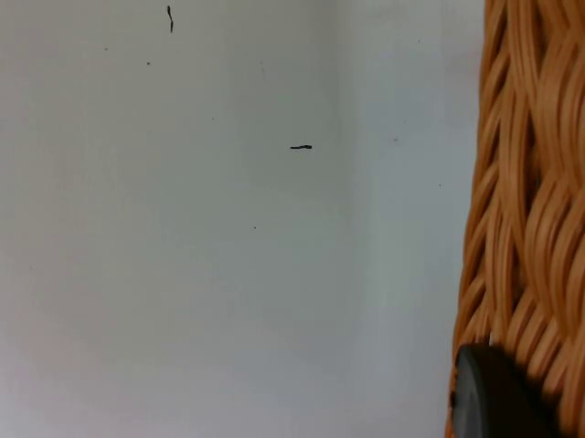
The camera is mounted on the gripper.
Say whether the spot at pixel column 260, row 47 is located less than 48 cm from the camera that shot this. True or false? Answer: true
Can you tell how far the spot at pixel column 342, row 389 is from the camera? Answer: The spot at pixel column 342, row 389 sits about 37 cm away.
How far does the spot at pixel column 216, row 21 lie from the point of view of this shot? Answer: Looks like 32 cm.
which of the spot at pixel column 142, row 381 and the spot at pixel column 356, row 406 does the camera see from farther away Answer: The farther one is the spot at pixel column 356, row 406.
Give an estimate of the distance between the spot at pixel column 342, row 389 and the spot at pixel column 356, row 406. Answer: About 2 cm apart.
